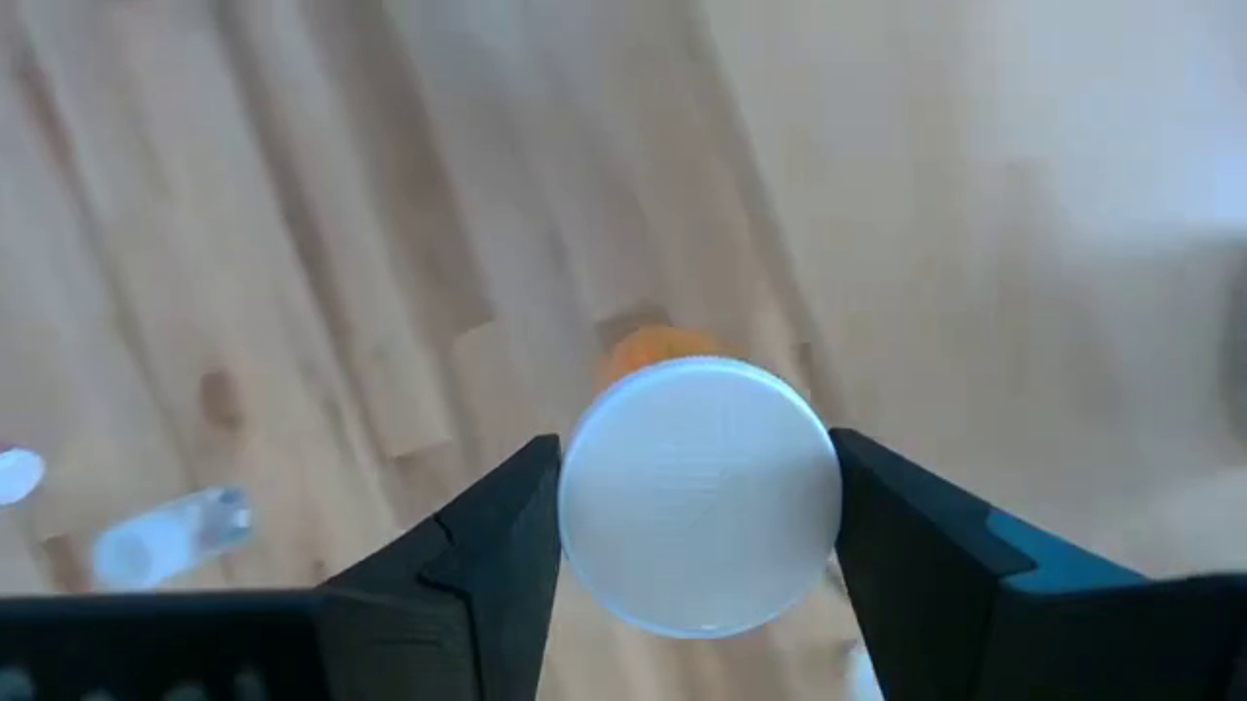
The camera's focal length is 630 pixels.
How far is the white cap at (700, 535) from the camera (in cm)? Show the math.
True size ≈ 4.2 cm
Opposite edges: (700, 359), (700, 635)
Size in pixels = 635 - 359 = 276 px
Depth = focal length · true size / size in pixels = 630 · 4.2 / 276 = 9.6 cm
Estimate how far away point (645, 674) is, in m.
0.336
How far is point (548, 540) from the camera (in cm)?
8.9
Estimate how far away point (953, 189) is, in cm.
18.0
